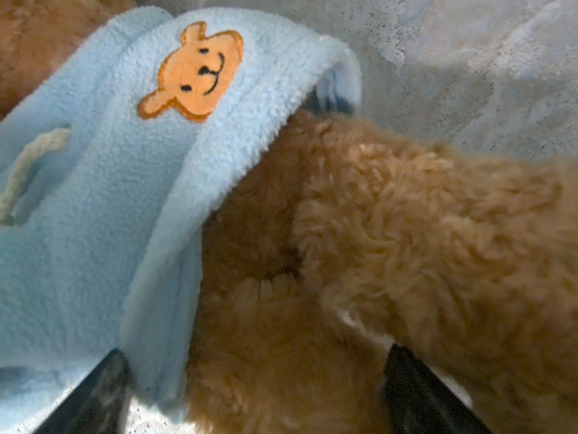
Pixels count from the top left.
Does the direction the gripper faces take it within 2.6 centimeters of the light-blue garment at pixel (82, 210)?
no
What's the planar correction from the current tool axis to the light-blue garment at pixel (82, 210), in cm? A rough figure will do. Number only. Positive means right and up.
[-5, 3]
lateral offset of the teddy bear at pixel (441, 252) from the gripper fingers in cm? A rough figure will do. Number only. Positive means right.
4
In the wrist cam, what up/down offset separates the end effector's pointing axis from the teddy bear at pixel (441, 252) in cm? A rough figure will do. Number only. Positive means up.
4
